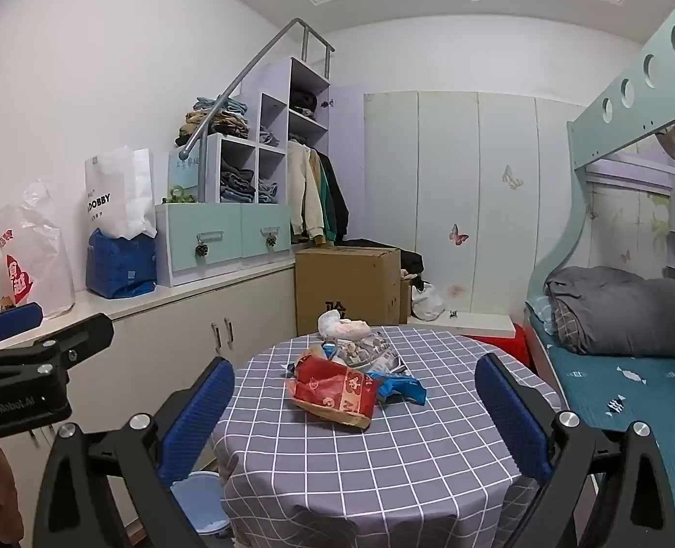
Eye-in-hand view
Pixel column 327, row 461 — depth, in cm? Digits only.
31.3

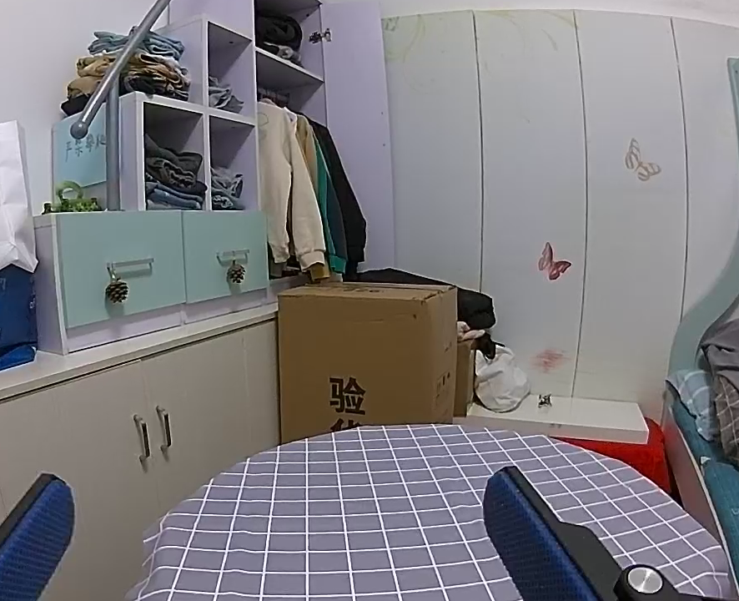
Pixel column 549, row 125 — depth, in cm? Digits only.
177.6

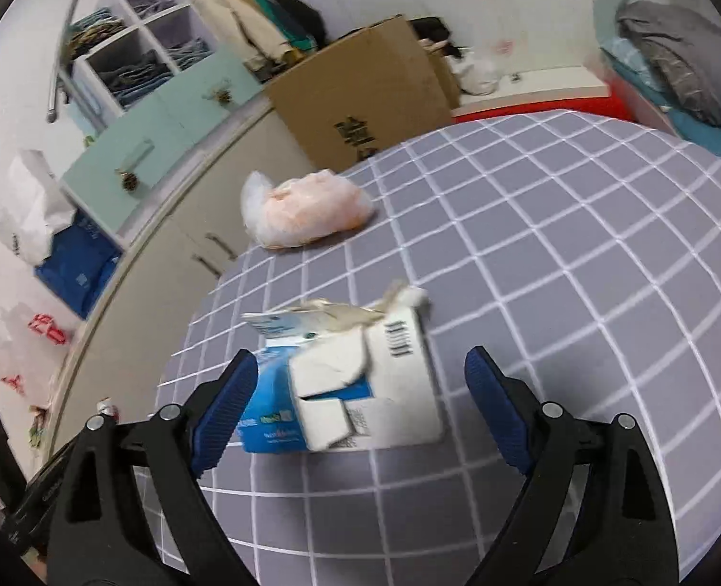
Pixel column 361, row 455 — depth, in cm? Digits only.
12.1

